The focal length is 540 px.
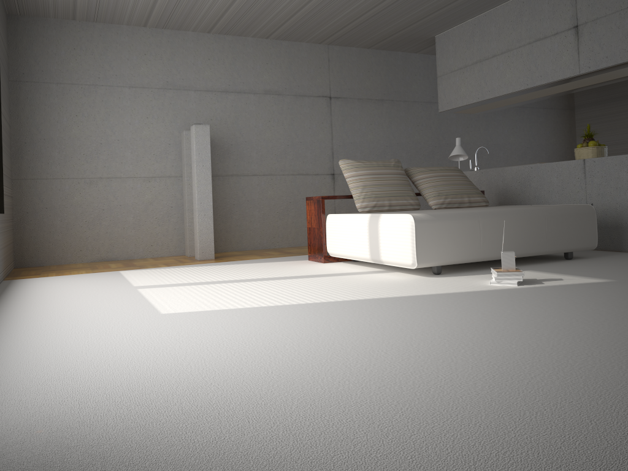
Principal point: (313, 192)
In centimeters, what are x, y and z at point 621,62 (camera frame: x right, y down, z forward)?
(319, -135, 562)

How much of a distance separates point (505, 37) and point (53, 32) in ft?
19.1

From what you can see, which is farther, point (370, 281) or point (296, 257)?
point (296, 257)

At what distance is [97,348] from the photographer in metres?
2.53

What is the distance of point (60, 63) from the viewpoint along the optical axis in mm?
6943

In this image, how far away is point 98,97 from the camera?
280 inches

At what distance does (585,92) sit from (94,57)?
29.4 feet

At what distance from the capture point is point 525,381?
184 cm

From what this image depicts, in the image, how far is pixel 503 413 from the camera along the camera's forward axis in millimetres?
1583

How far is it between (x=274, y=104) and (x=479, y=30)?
3094 millimetres

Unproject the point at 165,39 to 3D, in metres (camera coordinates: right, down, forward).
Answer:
(-2.05, -2.12, 7.52)

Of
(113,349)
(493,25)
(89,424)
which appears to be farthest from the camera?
(493,25)

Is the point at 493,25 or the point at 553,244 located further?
the point at 493,25

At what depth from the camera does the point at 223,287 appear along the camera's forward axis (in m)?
4.29

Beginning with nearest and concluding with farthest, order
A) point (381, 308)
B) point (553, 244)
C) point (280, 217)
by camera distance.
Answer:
point (381, 308) → point (553, 244) → point (280, 217)

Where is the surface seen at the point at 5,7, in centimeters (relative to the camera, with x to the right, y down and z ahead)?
(-369, -221, 648)

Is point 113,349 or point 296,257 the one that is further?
point 296,257

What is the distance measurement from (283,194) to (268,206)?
0.30 m

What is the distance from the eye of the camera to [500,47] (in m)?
7.14

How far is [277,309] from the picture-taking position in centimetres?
331

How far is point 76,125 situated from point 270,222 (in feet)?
9.66

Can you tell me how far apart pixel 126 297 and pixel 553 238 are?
3.74 metres

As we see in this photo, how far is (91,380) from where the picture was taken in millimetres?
2051
